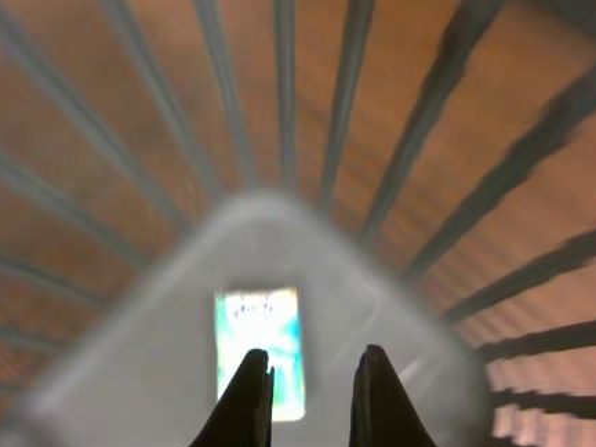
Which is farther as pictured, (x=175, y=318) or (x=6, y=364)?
(x=175, y=318)

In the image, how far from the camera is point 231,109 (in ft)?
0.764

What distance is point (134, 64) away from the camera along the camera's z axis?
0.588 ft

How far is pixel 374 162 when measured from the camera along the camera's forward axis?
0.683 feet

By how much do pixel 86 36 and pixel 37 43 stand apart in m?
0.017

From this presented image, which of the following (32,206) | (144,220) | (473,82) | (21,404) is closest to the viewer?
(473,82)

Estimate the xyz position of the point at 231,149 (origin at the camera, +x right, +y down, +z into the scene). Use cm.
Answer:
(-4.1, -4.5, 27.0)

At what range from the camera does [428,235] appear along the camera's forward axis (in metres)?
0.225

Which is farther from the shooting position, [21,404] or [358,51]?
[21,404]

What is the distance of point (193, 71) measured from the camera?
0.200m

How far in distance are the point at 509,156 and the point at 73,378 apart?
292 mm

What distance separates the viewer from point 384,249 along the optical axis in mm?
278

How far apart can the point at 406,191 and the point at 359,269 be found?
11.2cm

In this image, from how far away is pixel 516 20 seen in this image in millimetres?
109

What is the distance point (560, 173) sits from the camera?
0.438ft

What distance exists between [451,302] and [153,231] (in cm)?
18.4

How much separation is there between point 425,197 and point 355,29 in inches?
3.23

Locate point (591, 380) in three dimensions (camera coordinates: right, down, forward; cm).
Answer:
(12.4, 6.6, 19.2)

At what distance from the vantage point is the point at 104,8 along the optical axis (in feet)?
0.506

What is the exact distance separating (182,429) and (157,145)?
182mm

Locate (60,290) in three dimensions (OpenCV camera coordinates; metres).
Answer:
(-0.131, 0.037, 0.243)

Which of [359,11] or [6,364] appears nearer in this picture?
[359,11]

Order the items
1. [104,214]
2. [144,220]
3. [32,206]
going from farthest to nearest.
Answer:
[144,220] > [104,214] > [32,206]
